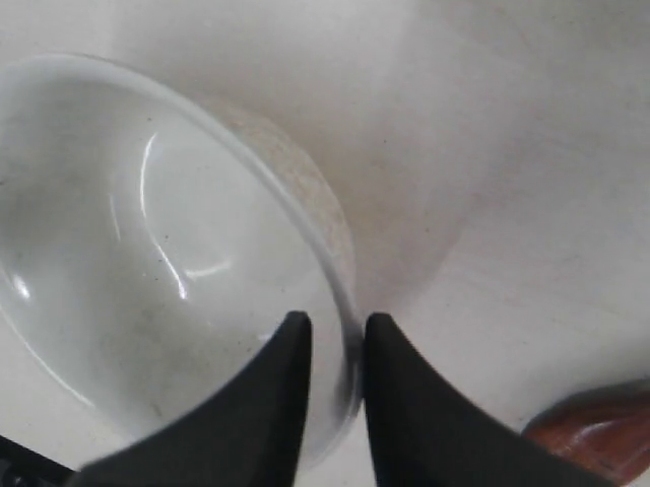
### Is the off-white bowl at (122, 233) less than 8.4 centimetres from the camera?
No.

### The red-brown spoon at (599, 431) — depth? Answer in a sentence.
Looking through the camera, the red-brown spoon at (599, 431) is about 17.4 centimetres away.

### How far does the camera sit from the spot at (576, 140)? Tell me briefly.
The depth at the spot at (576, 140) is 14.8 centimetres.

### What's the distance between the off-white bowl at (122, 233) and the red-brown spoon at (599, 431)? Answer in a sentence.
The red-brown spoon at (599, 431) lies at a distance from the off-white bowl at (122, 233) of about 18.0 centimetres.

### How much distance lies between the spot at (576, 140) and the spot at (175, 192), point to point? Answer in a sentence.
A straight line from the spot at (576, 140) to the spot at (175, 192) would be 12.8 centimetres long.

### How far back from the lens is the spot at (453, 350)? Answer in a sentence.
The estimated depth of the spot at (453, 350) from the camera is 18.7 centimetres.

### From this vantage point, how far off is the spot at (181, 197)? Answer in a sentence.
From the lens, the spot at (181, 197) is about 17.4 centimetres away.

